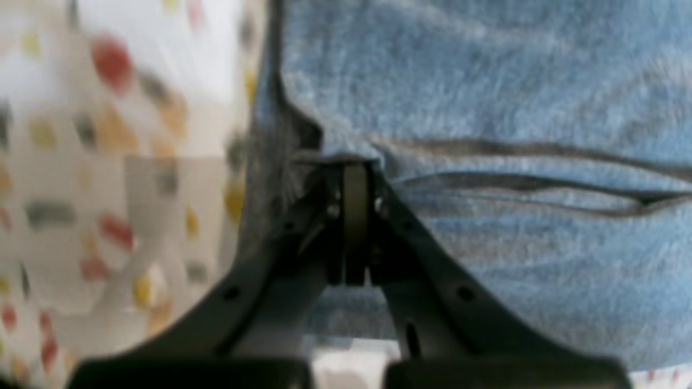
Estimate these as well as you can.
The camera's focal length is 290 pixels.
Query: Give me the range from the camera to the surface at 567,55. Measure in millimeters.
Result: 104
Query: Using depth, how far is the table cloth at 80,162 from the surface at 660,37, in millimeters?
Result: 214
Query: How far from the camera would you say the surface at 443,183 is, in millimeters?
Result: 116
Query: What's the distance from my viewpoint to the surface at 592,49, in millimeters?
Result: 103
